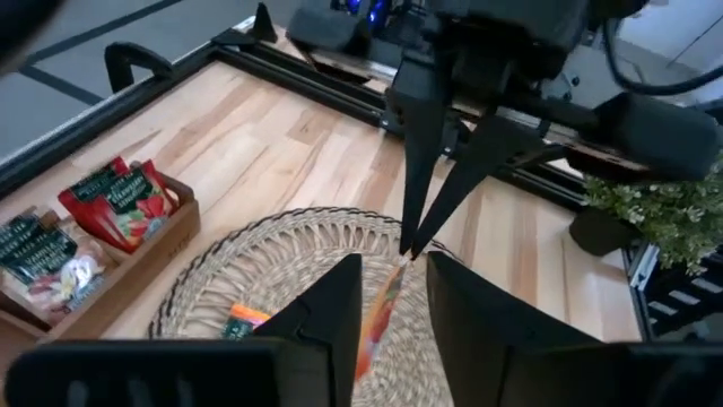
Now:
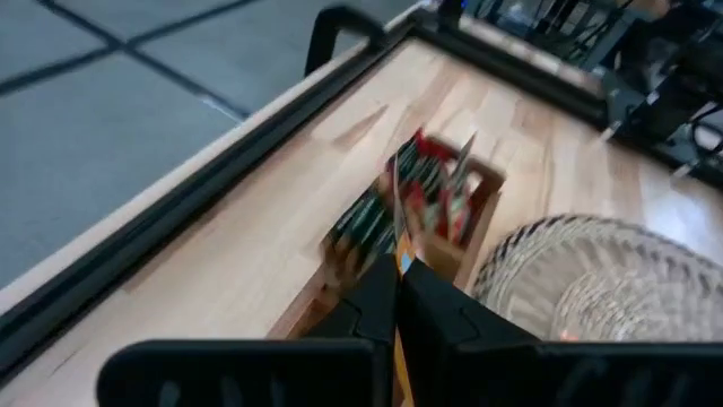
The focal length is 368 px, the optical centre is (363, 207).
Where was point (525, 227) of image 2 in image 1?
[252, 223]
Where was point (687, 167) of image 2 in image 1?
[444, 155]
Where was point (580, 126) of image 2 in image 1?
[359, 127]
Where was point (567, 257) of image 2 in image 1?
[281, 243]
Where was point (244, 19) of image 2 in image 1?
[151, 25]
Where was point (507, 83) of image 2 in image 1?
[300, 94]
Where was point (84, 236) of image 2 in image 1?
out of view
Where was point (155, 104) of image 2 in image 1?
[52, 120]
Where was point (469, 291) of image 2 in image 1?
[170, 280]
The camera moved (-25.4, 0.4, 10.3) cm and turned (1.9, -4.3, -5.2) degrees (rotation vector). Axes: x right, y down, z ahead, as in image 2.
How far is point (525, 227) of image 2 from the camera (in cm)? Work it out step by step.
In image 1: (252, 223)
Lens distortion: small
Corrected for the turn = (252, 223) rotated by (-1.9, 4.3, 5.2) degrees = (280, 226)
Disparity in x = 280 − 525 = -245 px
Pixels from centre = 280 − 363 = -83 px
Depth = (focal length × move right − pixels from centre × move ahead) / disparity = (368 × (-25.4) − (-83) × 10.3) / (-245) = (-9347.2 − (-854.9)) / (-245) = -8492.3 / (-245) = 34.7 cm
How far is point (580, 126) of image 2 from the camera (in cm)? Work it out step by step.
In image 1: (359, 127)
Lens distortion: small
Corrected for the turn = (359, 127) rotated by (-1.9, 4.3, 5.2) degrees = (393, 141)
Disparity in x = 393 − 580 = -187 px
Pixels from centre = 393 − 363 = 30 px
Depth = (focal length × move right − pixels from centre × move ahead) / disparity = (368 × (-25.4) − 30 × 10.3) / (-187) = (-9347.2 − 309) / (-187) = -9656.2 / (-187) = 51.6 cm
